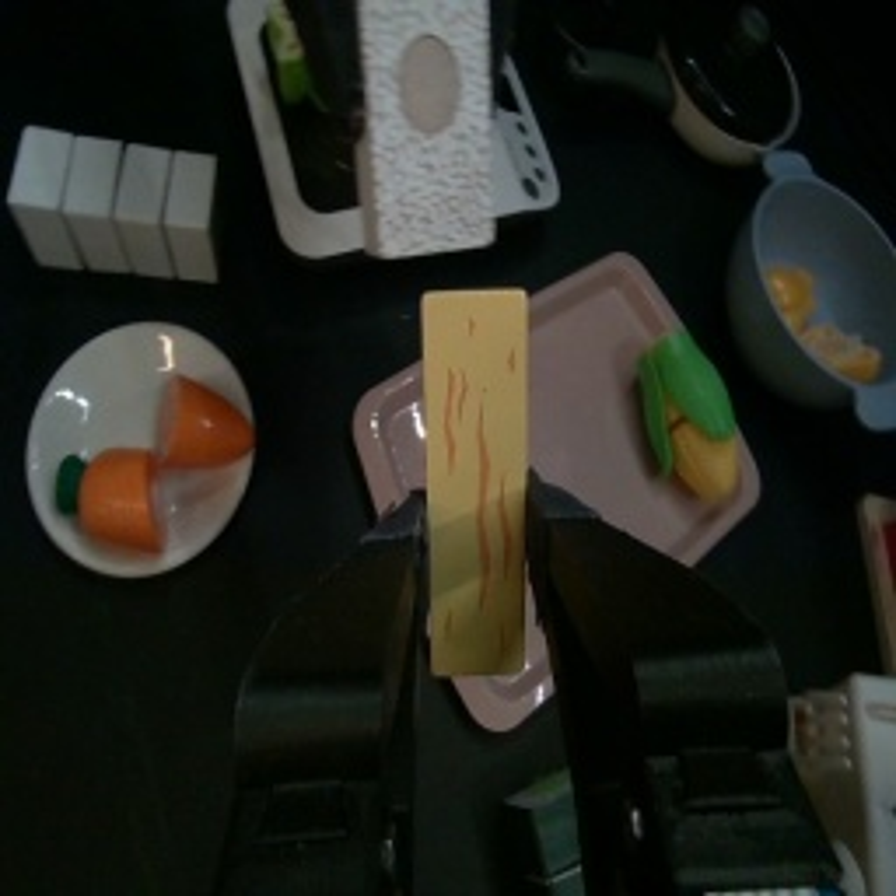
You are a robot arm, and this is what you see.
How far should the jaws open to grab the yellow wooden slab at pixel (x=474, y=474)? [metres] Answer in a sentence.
The yellow wooden slab at pixel (x=474, y=474) is roughly 0.023 metres across.
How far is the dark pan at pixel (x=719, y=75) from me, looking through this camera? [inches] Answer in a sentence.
The camera is separated from the dark pan at pixel (x=719, y=75) by 17.6 inches.
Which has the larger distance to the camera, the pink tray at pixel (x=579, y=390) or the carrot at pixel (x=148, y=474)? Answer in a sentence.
Of the pair the pink tray at pixel (x=579, y=390) and the carrot at pixel (x=148, y=474), the one farther out is the pink tray.
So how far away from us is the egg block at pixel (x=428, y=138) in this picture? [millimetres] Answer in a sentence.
The z-distance from the camera to the egg block at pixel (x=428, y=138) is 167 millimetres.
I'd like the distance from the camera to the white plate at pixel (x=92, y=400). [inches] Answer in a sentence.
The white plate at pixel (x=92, y=400) has a depth from the camera of 11.2 inches.
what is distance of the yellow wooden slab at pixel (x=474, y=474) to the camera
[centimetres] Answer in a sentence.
Seen from the camera, the yellow wooden slab at pixel (x=474, y=474) lies at a depth of 12.8 centimetres.
